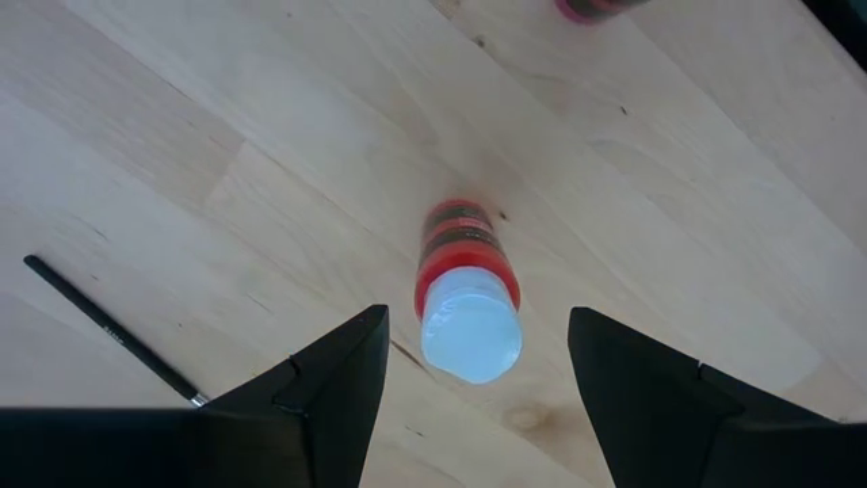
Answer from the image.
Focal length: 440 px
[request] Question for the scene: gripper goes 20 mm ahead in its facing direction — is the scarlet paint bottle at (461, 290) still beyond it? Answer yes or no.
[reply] no
